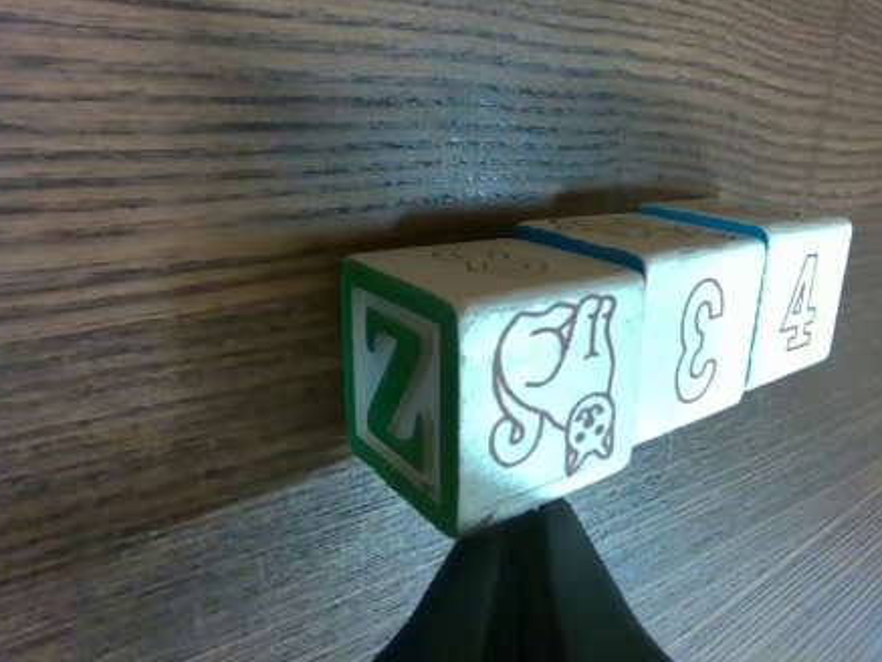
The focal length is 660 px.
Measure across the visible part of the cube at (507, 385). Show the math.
Real span ≈ 4.0 cm
Endpoints: (345, 394), (636, 379)
Span in the image = √((636 - 345)² + (394 - 379)²) = 291 px
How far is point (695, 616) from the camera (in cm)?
18.7
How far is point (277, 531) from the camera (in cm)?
9.6
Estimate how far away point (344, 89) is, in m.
0.087
